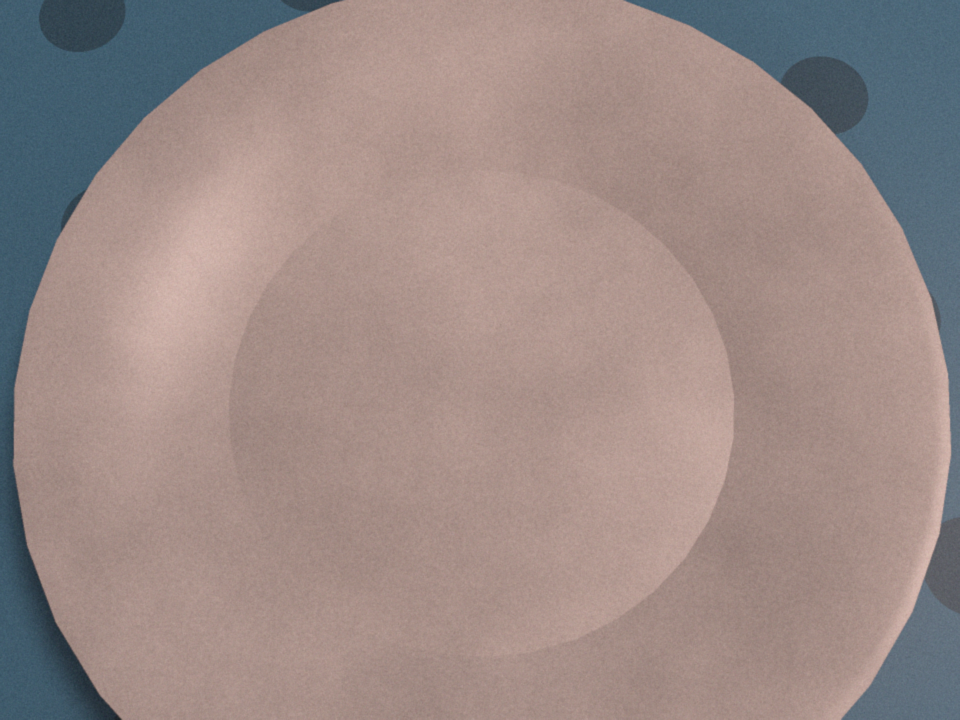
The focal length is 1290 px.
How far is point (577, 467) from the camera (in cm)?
25.8
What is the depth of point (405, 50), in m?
0.277
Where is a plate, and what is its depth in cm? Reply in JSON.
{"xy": [482, 384], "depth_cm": 26.4}
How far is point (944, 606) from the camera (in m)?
0.253
